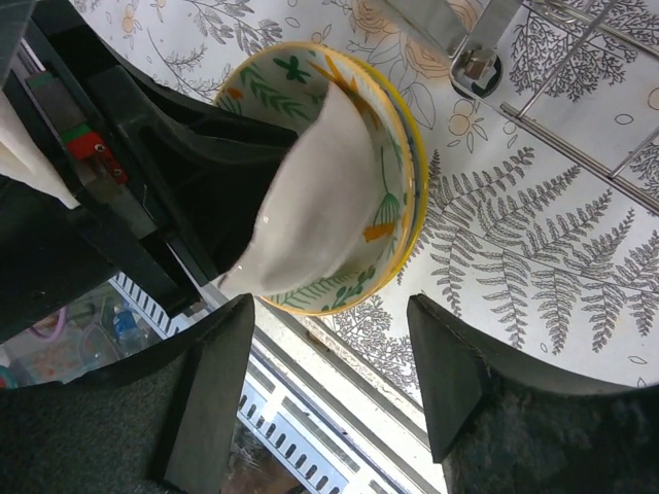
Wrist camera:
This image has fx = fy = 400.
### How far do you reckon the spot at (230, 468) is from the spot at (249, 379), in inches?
Just about 4.0 inches.

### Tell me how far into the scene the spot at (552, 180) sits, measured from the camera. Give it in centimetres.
The depth is 18.9 centimetres.

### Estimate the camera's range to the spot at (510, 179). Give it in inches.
Estimated at 7.8 inches.

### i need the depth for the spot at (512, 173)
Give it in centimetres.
Its depth is about 19.7 centimetres.

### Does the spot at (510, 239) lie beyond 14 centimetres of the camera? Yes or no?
yes

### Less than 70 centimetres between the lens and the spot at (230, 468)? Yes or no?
yes

